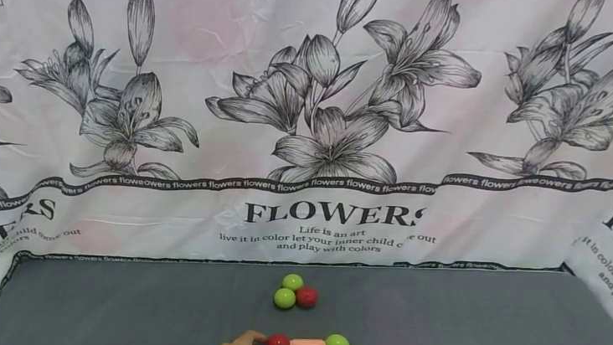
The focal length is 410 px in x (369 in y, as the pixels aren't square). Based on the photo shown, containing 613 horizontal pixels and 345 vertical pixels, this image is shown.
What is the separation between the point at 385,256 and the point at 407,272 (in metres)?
0.056

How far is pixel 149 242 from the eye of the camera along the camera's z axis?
26.94 inches

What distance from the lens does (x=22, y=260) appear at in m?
0.679

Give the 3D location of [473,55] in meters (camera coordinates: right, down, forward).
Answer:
(0.195, -0.152, 0.543)

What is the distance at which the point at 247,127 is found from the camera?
1.874ft

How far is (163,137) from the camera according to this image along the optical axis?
0.564m

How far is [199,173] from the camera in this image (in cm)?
59.6

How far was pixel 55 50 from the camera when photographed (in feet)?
1.586

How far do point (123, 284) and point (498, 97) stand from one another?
0.652 meters

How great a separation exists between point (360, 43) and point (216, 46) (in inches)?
6.68

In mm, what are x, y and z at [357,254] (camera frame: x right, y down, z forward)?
(89, 161, 723)

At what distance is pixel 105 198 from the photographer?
610 millimetres

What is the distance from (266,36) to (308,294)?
42.4 cm

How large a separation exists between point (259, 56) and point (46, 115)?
297 millimetres

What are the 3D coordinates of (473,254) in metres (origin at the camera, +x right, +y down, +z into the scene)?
(0.292, 0.163, 0.755)

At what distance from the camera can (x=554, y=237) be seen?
753 millimetres

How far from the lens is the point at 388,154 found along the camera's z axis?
0.615 m

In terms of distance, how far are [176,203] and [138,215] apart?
0.073m
